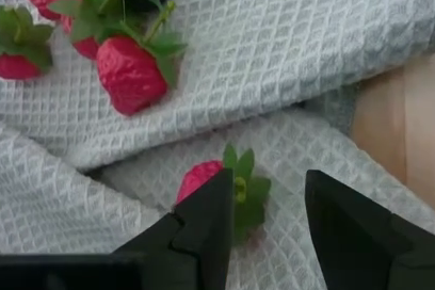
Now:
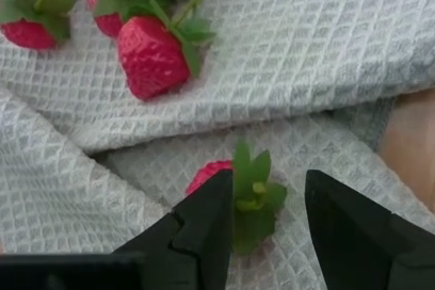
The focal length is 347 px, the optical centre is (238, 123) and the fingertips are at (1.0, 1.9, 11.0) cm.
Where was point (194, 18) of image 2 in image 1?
[165, 32]
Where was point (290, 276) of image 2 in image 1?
[283, 260]
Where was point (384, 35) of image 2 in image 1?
[338, 27]
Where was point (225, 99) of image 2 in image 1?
[202, 105]
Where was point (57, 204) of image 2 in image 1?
[60, 223]
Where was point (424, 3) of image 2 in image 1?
out of view
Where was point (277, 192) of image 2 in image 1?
[261, 184]
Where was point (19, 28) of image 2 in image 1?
[3, 62]
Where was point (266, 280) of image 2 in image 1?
[261, 267]
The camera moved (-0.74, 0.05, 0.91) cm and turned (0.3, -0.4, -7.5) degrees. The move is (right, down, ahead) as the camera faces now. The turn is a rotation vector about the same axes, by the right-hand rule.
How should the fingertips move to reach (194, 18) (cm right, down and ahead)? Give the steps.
In image 1: (165, 32)
Lens distortion: small
Without the rotation = (165, 32) rotated by (-0.3, 0.4, 7.5) degrees = (180, 25)
Shift in x = 180 - 194 = -14 px
Pixels from centre = 180 - 238 = -58 px
Depth = (focal length × move right - pixels from centre × move ahead) / shift = (347 × (-0.74) - (-58) × 0.91) / (-14) = (-256.78 - (-52.78)) / (-14) = -204 / (-14) = 14.6 cm
Right of the camera = (x - centre x) × depth / focal length = (194 - 238) × 14.6 / 347 = -1.9 cm
Down from the camera = (y - centre y) × depth / focal length = (18 - 123) × 14.6 / 347 = -4.4 cm
From the fingertips = (right, down, depth) - fingertips = (-1.9, -4.4, 14.6) - (1.0, 1.9, 11.0) = (-2.9, -6.3, 3.6) cm
Between the fingers? no
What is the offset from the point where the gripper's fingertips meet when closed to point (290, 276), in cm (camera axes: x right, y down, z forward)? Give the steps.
In image 1: (283, 260)
Lens distortion: small
Without the rotation = (283, 260) rotated by (-0.3, 0.4, 7.5) degrees = (267, 267)
Shift in x = 267 - 290 = -23 px
Pixels from centre = 267 - 238 = 29 px
Depth = (focal length × move right - pixels from centre × move ahead) / shift = (347 × (-0.74) - 29 × 0.91) / (-23) = (-256.78 - 26.39) / (-23) = -283.17 / (-23) = 12.3 cm
Right of the camera = (x - centre x) × depth / focal length = (290 - 238) × 12.3 / 347 = 1.8 cm
Down from the camera = (y - centre y) × depth / focal length = (276 - 123) × 12.3 / 347 = 5.4 cm
From the fingertips = (right, down, depth) - fingertips = (1.8, 5.4, 12.3) - (1.0, 1.9, 11.0) = (0.8, 3.5, 1.3) cm
Between the fingers? no
